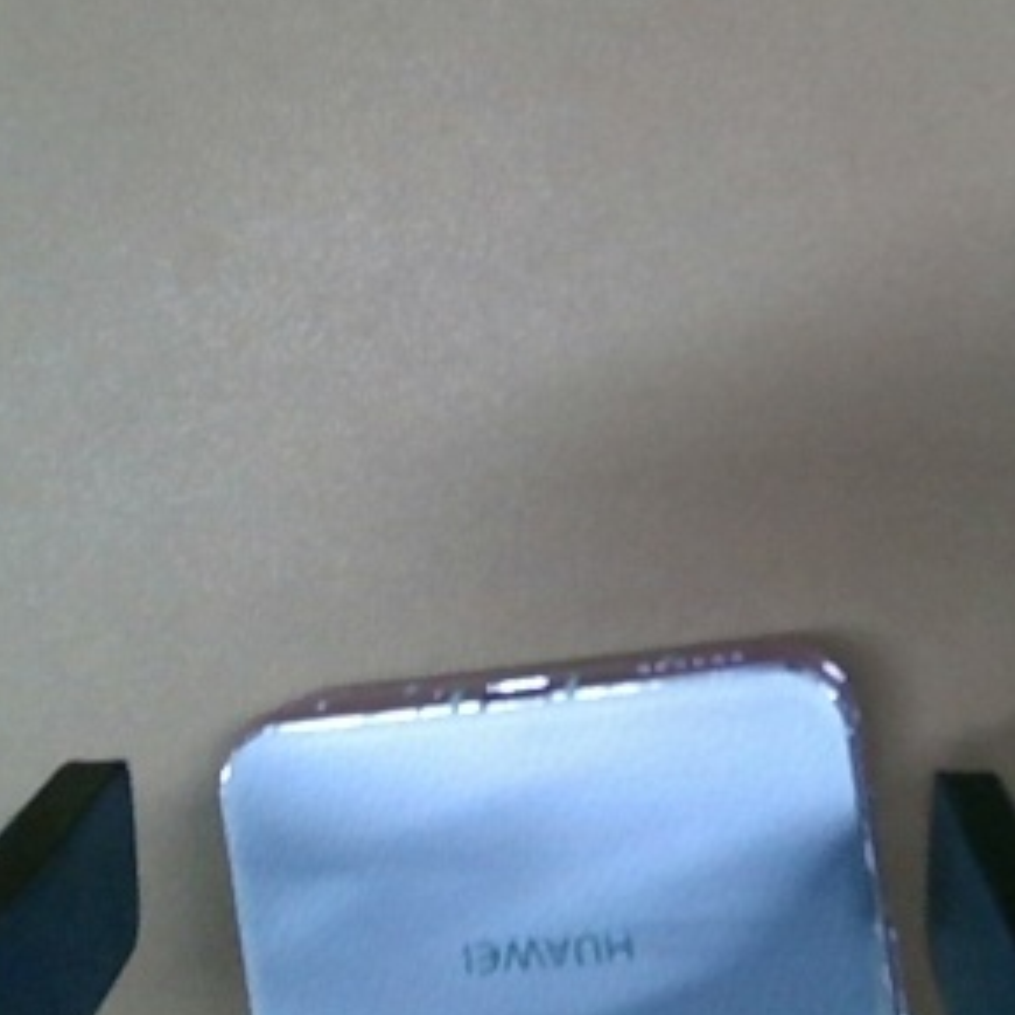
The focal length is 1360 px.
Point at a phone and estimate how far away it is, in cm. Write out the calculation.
Pixel: (561, 901)
Edge pixels: (246, 959), (875, 887)
Span in pixels = sqrt((875 - 246)^2 + (959 - 887)^2) = 633 px
True span: about 7.3 cm
Depth = focal length * true span / span in pixels = 1360 * 7.3 / 633 = 15.7 cm
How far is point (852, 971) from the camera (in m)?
0.15
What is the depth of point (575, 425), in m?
0.17
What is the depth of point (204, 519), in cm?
17.4
